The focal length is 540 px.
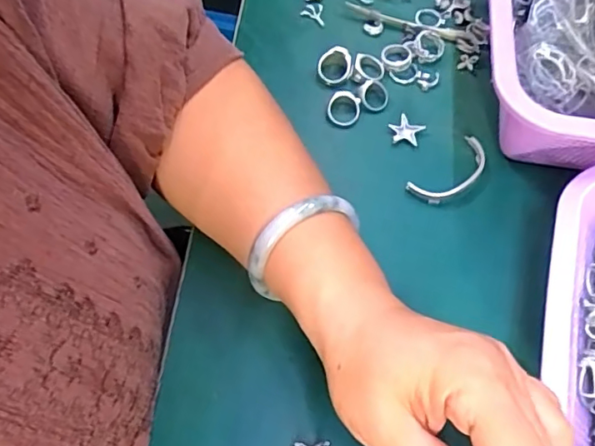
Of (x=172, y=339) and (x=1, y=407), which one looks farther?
(x=172, y=339)

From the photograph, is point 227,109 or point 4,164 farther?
point 227,109

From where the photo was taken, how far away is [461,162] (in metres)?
0.373

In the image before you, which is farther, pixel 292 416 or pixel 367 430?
pixel 292 416

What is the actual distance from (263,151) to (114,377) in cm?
13.5

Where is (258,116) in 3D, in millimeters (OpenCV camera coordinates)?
(-22, -60, 298)

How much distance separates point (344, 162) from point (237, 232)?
10.8cm

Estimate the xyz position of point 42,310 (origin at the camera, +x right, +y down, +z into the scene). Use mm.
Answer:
(-95, 33, 200)

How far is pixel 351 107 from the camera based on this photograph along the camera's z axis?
1.267ft

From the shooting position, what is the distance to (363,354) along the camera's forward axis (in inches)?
8.71

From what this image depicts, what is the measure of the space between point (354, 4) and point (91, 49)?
253 mm

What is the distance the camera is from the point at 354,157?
0.373 metres

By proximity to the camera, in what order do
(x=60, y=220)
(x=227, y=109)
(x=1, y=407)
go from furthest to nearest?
(x=227, y=109) > (x=60, y=220) > (x=1, y=407)

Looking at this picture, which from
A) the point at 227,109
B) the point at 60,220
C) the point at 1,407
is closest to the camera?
the point at 1,407

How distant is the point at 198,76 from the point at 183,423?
190mm

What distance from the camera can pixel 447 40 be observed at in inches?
16.35

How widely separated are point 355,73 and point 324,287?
0.203 m

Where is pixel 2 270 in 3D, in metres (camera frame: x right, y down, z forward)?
(-0.104, 0.017, 0.189)

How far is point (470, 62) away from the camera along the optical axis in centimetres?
40.7

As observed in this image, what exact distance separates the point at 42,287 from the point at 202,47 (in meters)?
0.165

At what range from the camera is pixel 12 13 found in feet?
0.625

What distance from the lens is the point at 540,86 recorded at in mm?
339

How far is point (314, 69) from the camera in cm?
39.7
